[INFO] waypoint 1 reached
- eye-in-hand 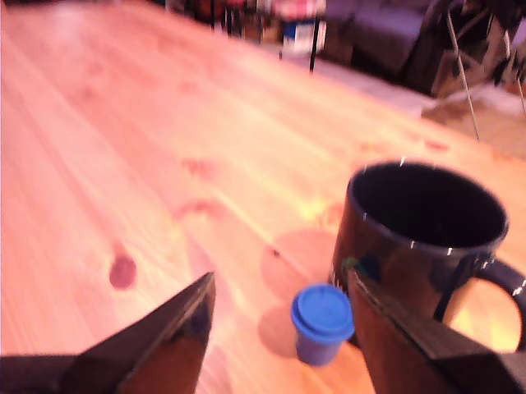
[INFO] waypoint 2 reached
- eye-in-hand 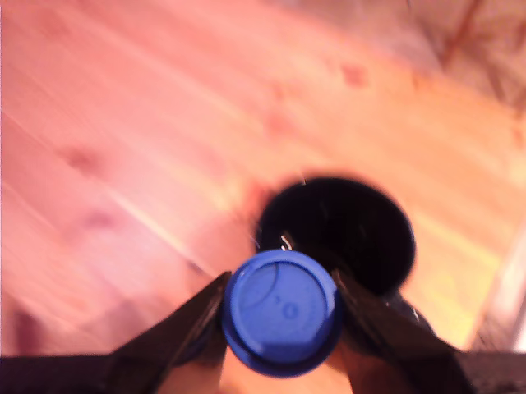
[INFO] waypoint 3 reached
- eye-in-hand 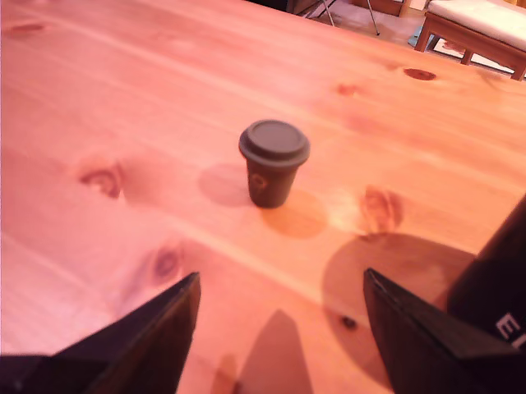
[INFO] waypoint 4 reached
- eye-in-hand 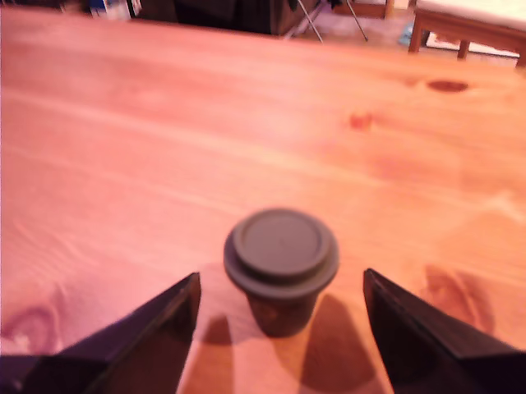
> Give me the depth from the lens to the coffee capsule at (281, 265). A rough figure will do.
I'd say 107 mm.
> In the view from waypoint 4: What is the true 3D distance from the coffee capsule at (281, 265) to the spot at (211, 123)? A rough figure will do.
Around 162 mm, point to point.
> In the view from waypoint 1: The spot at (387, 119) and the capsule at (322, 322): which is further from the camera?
Looks like the spot at (387, 119).
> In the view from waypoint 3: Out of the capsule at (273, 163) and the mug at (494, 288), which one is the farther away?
The capsule, I'd say.
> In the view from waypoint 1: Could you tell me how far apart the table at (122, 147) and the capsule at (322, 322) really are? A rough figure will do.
Around 312 mm.
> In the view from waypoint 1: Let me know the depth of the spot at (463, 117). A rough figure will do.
Close to 2268 mm.
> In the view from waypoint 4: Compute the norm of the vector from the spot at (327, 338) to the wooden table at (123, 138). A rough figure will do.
Looks like 176 mm.
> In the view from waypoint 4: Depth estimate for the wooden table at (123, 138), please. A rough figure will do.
The camera is 237 mm from the wooden table at (123, 138).
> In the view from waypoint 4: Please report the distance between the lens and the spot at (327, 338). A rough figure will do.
Maybe 134 mm.
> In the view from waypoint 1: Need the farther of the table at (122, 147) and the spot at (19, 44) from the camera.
Farther: the spot at (19, 44)
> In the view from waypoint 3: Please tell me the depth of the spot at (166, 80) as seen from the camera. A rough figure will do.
Close to 297 mm.
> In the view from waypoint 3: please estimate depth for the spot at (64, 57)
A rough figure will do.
Estimated at 307 mm.
